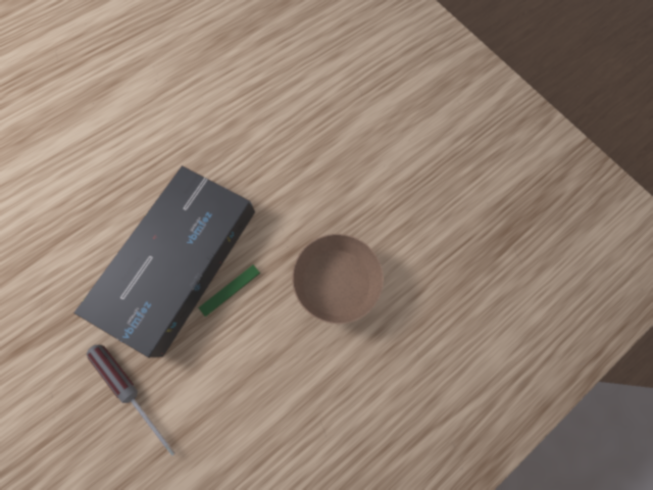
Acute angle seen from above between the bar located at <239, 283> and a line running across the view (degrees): 40
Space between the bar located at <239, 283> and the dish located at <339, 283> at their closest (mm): 41
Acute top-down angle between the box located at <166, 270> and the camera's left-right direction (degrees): 62
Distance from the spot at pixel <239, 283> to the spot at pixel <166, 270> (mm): 69
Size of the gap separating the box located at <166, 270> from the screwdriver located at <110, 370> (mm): 16
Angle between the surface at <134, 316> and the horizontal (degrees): 0
